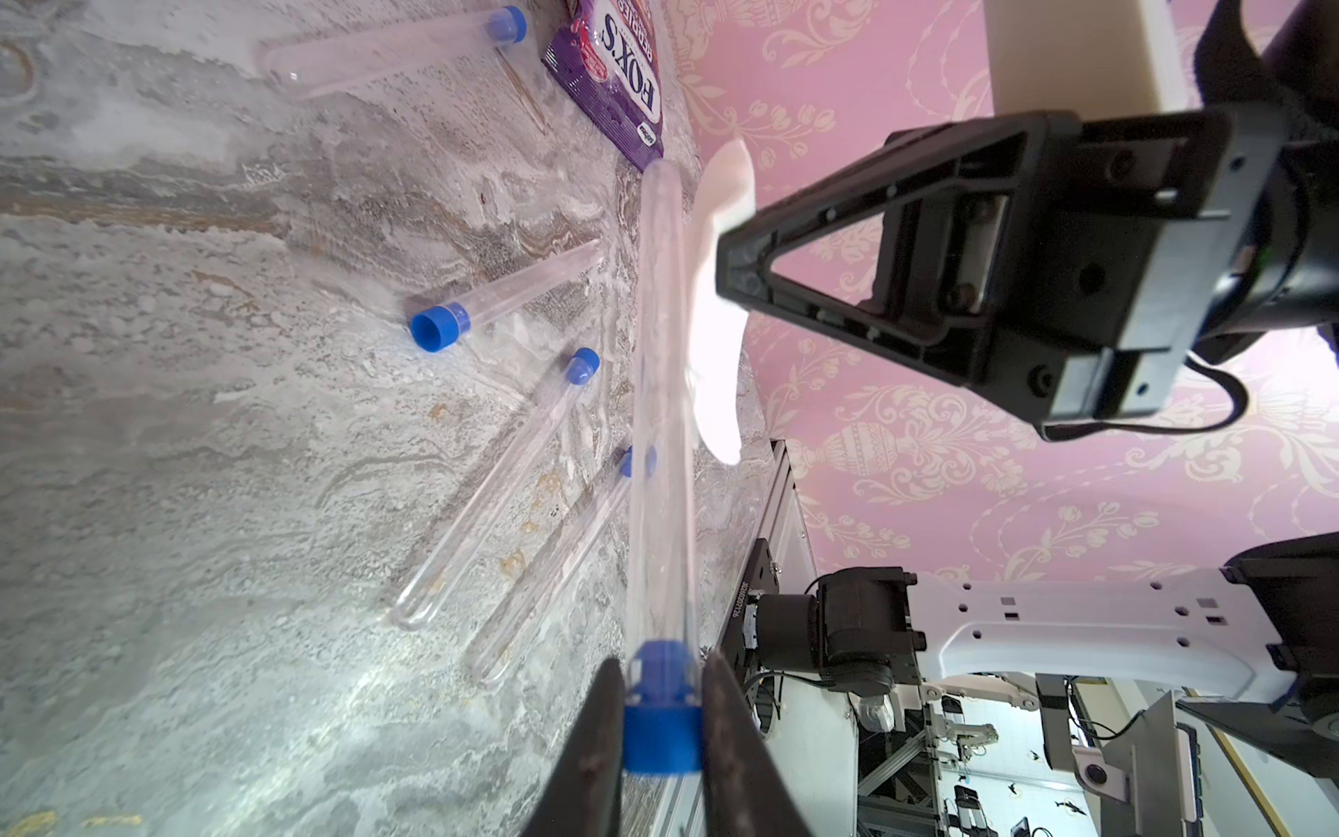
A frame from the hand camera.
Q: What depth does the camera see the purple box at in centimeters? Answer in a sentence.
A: In this image, the depth of the purple box is roughly 31.9 centimetres.
